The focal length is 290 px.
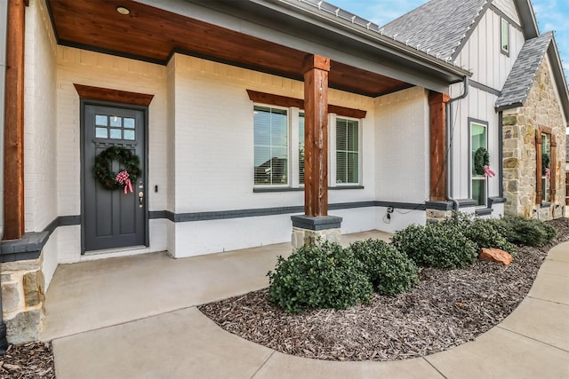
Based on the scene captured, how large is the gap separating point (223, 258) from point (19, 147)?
2989 mm

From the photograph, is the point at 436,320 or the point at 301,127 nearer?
the point at 436,320

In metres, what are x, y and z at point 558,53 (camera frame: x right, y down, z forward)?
(7.91, -3.92, 8.50)

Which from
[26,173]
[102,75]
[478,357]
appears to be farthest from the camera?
[102,75]

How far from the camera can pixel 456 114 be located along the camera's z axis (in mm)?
6250

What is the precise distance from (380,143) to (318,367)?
19.5 feet

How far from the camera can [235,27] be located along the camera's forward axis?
134 inches

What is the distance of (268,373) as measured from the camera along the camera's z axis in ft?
6.45

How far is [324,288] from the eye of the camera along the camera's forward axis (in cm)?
281

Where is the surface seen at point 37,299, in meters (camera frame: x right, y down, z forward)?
(-1.97, 0.88, 2.35)

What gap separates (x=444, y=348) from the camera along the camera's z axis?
226 cm

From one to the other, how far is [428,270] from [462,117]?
162 inches

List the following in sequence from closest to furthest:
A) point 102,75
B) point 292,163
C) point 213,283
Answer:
point 213,283 → point 102,75 → point 292,163

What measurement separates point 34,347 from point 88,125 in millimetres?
3310

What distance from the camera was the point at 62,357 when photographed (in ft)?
7.00

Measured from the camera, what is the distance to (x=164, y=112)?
5020 millimetres

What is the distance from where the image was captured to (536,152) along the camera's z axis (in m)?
8.09

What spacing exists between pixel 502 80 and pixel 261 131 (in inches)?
263

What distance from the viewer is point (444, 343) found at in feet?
7.64

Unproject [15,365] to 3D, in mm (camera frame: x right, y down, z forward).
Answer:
(-1859, 1217, 2037)

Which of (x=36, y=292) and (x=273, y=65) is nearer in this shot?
(x=36, y=292)

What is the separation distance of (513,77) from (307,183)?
734cm

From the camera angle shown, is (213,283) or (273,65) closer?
(213,283)
